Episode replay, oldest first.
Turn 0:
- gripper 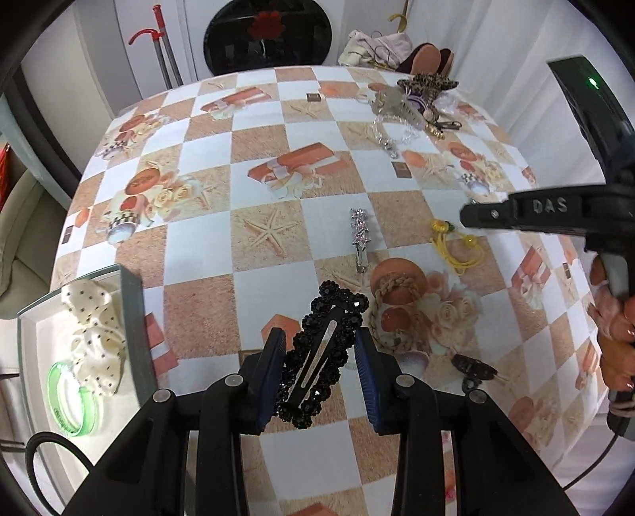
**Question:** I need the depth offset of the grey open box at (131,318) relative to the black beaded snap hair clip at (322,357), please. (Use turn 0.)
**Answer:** 0.034 m

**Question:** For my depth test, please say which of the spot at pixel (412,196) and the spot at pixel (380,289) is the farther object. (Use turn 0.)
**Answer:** The spot at pixel (412,196)

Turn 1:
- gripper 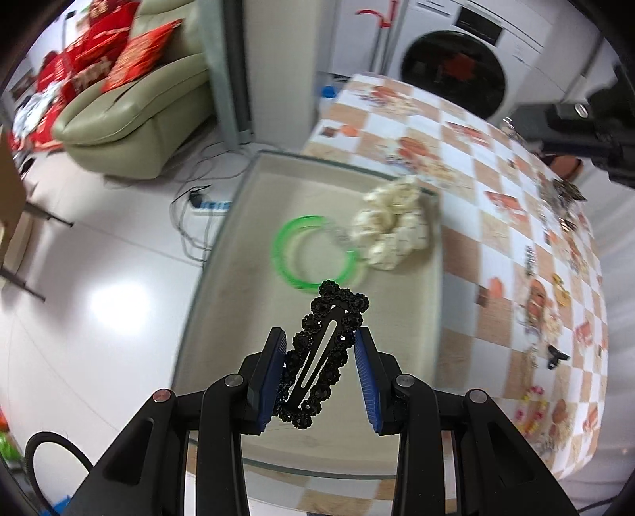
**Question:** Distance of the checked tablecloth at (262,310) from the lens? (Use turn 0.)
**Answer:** 0.181 m

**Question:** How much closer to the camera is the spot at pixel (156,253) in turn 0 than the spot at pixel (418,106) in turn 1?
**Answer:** 0.188 m

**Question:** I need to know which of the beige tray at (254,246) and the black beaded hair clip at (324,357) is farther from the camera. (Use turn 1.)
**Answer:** The beige tray

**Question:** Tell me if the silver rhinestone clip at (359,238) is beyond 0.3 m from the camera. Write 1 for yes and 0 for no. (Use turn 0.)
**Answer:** 0

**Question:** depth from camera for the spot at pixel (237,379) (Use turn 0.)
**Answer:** 0.073 m

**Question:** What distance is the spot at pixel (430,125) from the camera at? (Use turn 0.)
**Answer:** 0.294 m

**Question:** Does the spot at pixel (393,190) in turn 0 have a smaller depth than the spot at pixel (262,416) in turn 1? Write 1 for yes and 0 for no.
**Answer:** 0

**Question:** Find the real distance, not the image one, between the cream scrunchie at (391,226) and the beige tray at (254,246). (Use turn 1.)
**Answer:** 0.139 m

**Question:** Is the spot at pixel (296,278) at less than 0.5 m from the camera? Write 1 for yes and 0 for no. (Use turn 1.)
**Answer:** 1

